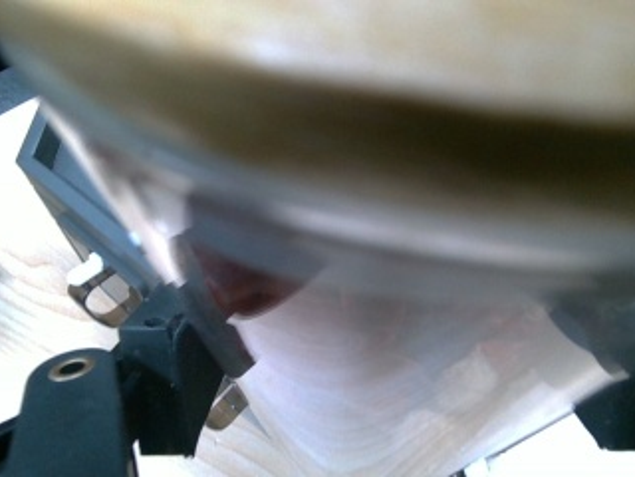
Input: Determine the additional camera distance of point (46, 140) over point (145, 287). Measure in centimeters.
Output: The gap is 4.5 centimetres.
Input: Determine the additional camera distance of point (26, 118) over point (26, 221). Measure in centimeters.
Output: The gap is 8.6 centimetres.
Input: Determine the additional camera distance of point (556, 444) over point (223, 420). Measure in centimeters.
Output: The gap is 4.9 centimetres.
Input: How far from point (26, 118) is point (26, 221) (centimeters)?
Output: Around 16.1 centimetres.
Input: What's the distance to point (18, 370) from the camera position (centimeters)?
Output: Around 34.8 centimetres.
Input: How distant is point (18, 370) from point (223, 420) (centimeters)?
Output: About 19.3 centimetres.
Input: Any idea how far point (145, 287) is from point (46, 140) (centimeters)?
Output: Straight line: 13.2 centimetres.
